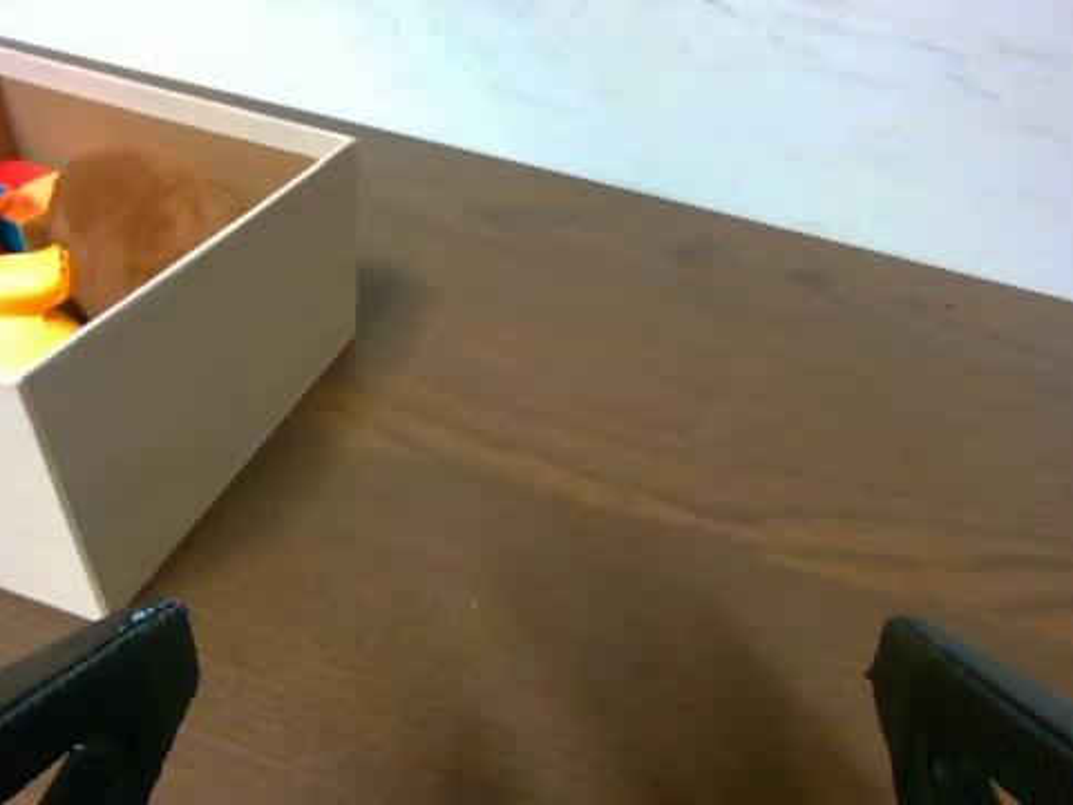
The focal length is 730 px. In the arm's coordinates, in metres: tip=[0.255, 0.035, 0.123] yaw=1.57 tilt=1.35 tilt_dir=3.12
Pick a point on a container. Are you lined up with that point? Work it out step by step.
Container: at (155, 425)
Where the gripper would land if it went straight down: below the picture
Gap right in the picture ≈ -0.113 m
Gap up in the picture ≈ 0.122 m
Picture right, in the arm's axes = (cos(yaw), sin(yaw)) = (cos(1.57), sin(1.57)) = (0.001, 1.000)
Picture up, in the arm's axes = (-sin(yaw), cos(yaw)) = (-1.000, 0.001)
Move = gap right × picture right + gap up × picture up = -0.113 × (0.001, 1.000) + 0.122 × (-1.000, 0.001) = (-0.122, -0.113) m
Goal = tip + move = (0.255, 0.035) + (-0.122, -0.113) = (0.133, -0.078) m
Length of the move = √((-0.122)² + (-0.113)²) = 0.166 m
Lined up (within 0.02 m)? 0.166 ≥ 0.02, so no
